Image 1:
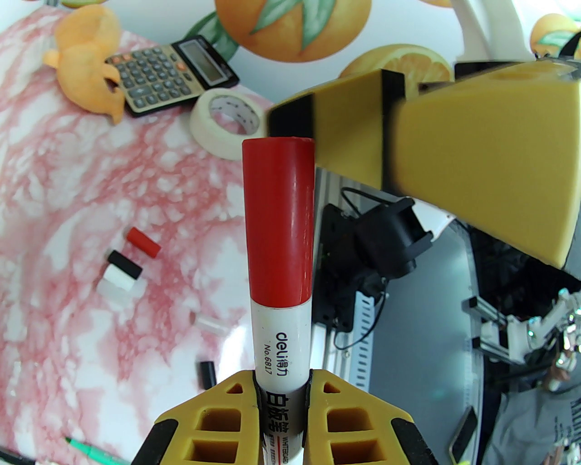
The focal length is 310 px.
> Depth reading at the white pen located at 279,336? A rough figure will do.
3 inches.
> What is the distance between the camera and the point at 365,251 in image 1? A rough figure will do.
15 inches.
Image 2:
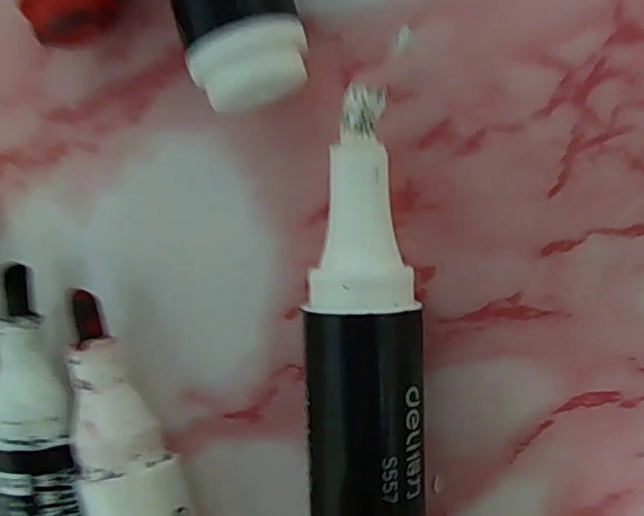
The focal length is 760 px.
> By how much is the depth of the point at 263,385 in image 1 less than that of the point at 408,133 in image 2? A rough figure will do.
1 inch.
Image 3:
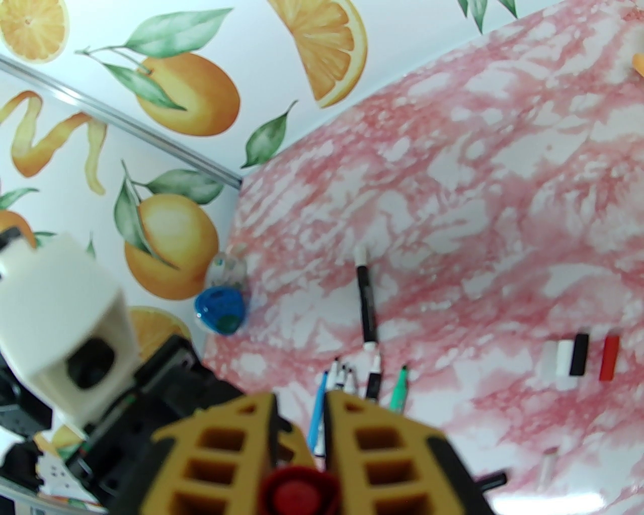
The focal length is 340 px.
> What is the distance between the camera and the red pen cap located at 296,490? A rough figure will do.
2 inches.
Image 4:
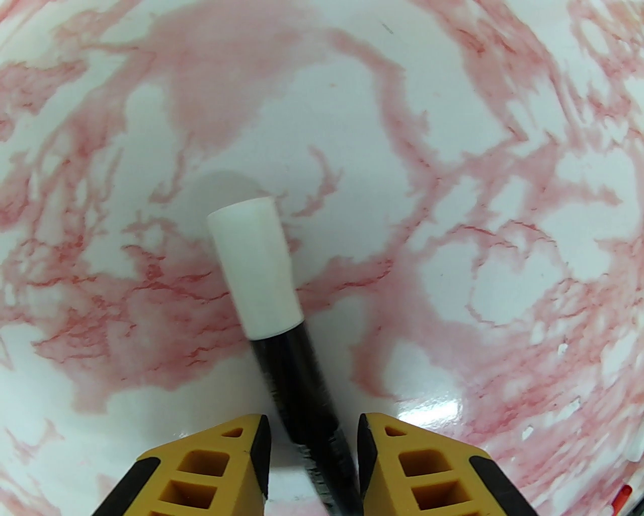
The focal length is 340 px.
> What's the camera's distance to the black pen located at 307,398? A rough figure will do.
3 inches.
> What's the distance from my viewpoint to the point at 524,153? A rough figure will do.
4 inches.
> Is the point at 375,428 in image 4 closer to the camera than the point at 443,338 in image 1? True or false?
True.
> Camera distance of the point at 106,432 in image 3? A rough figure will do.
4 inches.
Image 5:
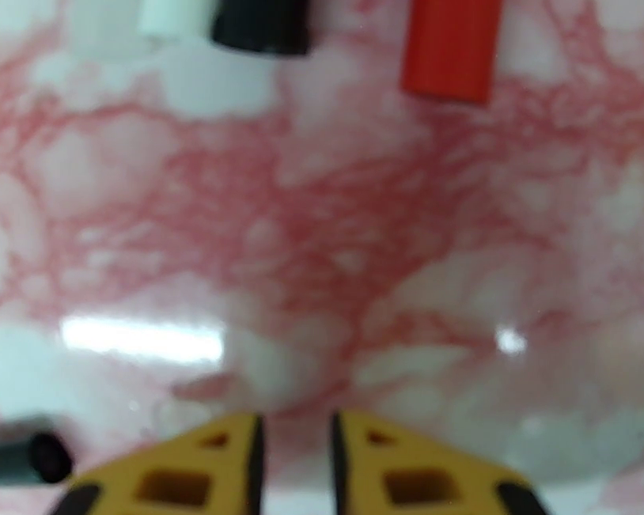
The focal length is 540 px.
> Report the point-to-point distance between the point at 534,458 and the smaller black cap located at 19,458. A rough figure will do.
5 inches.
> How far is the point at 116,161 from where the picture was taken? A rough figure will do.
4 inches.
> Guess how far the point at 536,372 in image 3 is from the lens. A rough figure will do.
9 inches.
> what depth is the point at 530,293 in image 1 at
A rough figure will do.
80 inches.
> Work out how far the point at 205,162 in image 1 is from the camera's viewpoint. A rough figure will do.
16 inches.
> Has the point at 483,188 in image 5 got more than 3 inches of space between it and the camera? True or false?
True.
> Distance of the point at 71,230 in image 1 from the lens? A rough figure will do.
10 inches.
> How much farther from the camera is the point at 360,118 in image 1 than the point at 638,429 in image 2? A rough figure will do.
1 inch.
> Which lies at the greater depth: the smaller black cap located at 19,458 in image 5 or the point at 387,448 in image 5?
The smaller black cap located at 19,458 in image 5.
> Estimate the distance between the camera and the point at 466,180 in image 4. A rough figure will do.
4 inches.
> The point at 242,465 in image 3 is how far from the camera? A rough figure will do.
2 inches.
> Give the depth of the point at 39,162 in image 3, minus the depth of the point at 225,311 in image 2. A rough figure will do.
19 inches.
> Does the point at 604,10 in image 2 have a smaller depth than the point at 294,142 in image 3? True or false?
True.
